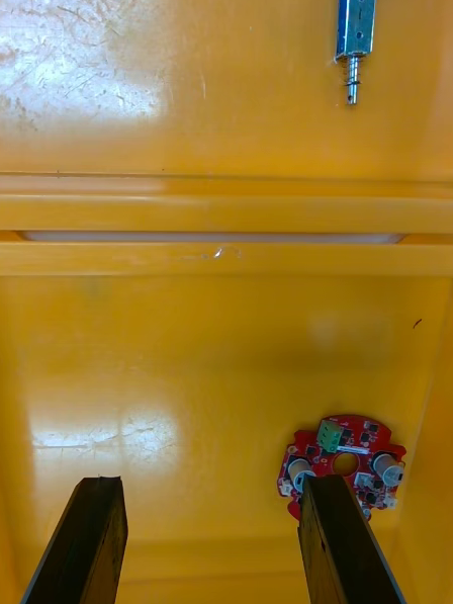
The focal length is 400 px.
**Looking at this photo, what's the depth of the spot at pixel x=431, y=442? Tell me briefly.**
0.278 m.

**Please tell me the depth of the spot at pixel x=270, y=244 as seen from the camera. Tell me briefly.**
Depth: 0.168 m.

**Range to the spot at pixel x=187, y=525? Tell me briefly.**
Depth: 0.299 m.

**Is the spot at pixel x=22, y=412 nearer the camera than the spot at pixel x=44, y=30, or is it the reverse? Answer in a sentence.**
The spot at pixel x=44, y=30 is nearer.

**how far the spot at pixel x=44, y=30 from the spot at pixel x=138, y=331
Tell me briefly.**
roughly 0.163 m

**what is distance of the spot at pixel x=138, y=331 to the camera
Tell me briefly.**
Depth: 0.243 m.

